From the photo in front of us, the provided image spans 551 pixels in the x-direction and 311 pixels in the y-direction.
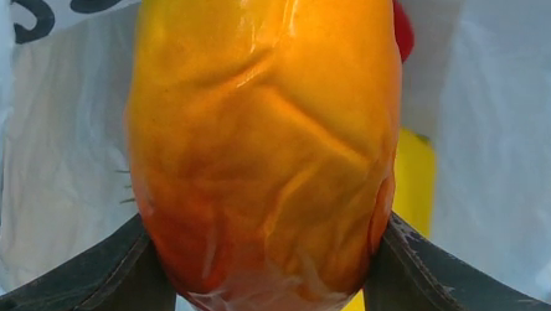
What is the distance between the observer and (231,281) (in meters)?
0.103

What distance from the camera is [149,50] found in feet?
0.265

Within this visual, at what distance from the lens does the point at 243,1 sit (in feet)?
0.247

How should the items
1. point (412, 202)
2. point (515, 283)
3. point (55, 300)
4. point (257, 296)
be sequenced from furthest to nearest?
point (515, 283)
point (412, 202)
point (257, 296)
point (55, 300)

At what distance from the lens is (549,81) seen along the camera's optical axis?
0.900 ft

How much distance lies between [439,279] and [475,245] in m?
0.216

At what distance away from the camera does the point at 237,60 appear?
76mm

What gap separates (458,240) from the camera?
0.288 m

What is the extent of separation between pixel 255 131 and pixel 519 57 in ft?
0.784

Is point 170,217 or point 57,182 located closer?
point 170,217

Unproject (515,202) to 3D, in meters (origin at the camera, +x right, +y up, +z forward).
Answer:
(0.127, -0.025, 0.284)

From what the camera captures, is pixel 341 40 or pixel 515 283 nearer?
pixel 341 40

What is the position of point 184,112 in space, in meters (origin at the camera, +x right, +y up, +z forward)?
(-0.014, 0.007, 0.080)

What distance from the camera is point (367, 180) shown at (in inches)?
3.66

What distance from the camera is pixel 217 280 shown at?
0.337 ft

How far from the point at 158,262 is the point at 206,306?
0.014m

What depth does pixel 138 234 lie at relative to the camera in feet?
0.363

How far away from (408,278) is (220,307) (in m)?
0.041

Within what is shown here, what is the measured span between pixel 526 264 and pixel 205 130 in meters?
0.259

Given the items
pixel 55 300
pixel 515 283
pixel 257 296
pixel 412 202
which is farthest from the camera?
pixel 515 283

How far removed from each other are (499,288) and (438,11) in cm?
21.6

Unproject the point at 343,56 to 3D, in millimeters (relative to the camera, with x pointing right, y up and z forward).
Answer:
(10, 15, 82)

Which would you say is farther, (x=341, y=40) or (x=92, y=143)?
(x=92, y=143)
